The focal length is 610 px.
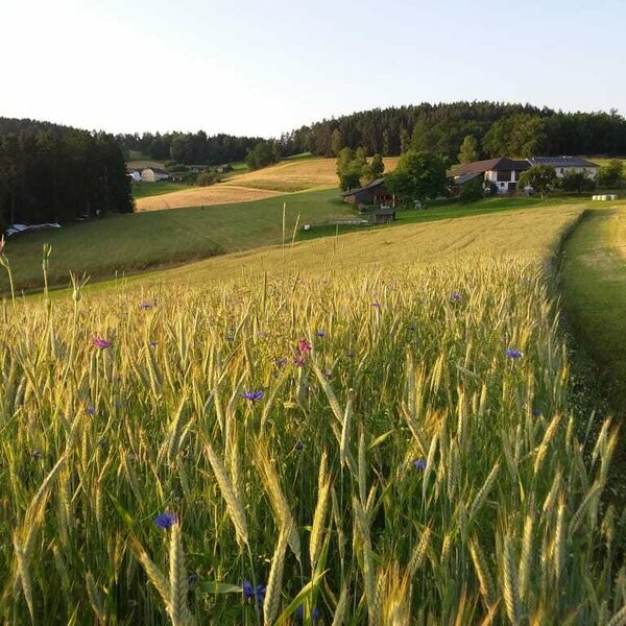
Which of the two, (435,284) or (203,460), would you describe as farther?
(435,284)

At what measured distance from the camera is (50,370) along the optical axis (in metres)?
2.22

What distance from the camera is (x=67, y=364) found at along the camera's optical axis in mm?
2010

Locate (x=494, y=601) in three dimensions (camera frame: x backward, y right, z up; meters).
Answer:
(-1.09, 0.33, -0.52)

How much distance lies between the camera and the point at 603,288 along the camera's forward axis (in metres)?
13.8

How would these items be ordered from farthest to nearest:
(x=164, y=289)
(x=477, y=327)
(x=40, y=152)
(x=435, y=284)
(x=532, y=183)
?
(x=532, y=183) → (x=40, y=152) → (x=164, y=289) → (x=435, y=284) → (x=477, y=327)

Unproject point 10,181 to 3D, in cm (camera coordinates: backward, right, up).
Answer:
(-5231, -2610, 1140)

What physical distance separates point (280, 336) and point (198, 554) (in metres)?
1.61

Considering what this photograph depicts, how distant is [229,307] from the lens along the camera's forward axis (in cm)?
467

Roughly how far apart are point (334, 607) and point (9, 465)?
884mm

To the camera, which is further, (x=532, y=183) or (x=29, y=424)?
(x=532, y=183)

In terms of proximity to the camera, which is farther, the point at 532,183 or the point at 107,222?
the point at 532,183

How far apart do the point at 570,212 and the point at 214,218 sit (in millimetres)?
31499

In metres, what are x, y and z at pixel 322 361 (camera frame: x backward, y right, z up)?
(-2.70, 0.04, -0.22)

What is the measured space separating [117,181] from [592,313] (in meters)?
63.1

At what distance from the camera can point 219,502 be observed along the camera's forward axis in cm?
159

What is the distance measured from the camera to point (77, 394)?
178 cm

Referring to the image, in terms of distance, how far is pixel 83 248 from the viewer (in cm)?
4419

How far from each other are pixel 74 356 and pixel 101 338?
0.16 meters

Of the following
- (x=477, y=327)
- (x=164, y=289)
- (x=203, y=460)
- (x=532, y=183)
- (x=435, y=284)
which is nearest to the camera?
(x=203, y=460)

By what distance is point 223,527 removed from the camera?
151cm

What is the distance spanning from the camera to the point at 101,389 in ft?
6.79

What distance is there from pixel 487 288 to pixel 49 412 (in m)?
4.55
